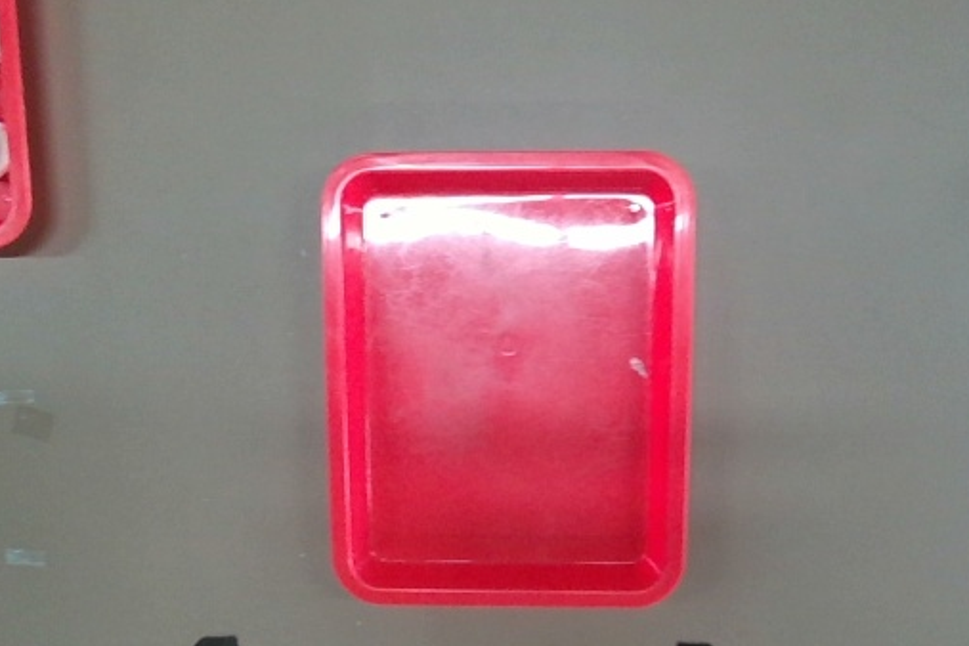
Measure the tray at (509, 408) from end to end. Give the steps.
Actual size ≈ 33.4 cm
Endpoints: (508, 153), (508, 604)
Size in the image = 604 − 153 = 451 px
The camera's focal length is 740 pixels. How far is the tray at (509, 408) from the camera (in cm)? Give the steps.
Depth = focal length × actual size / size in the image = 740 × 33.4 / 451 = 54.8 cm
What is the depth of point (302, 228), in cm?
56.2
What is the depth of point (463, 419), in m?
0.57
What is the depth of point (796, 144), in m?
0.54
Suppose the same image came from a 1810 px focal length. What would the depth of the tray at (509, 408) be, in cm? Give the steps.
Depth = focal length × actual size / size in the image = 1810 × 33.4 / 451 = 134.0 cm
